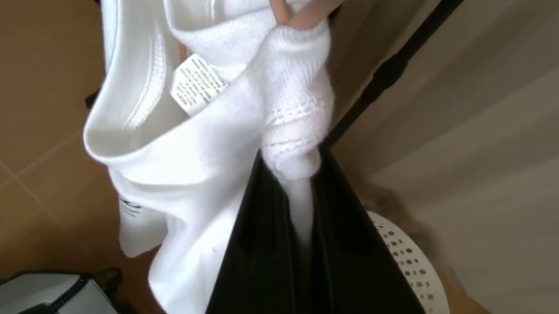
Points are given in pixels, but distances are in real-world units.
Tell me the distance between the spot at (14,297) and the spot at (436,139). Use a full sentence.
The distance from the spot at (14,297) to the spot at (436,139) is 1078 millimetres.
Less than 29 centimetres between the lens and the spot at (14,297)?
No
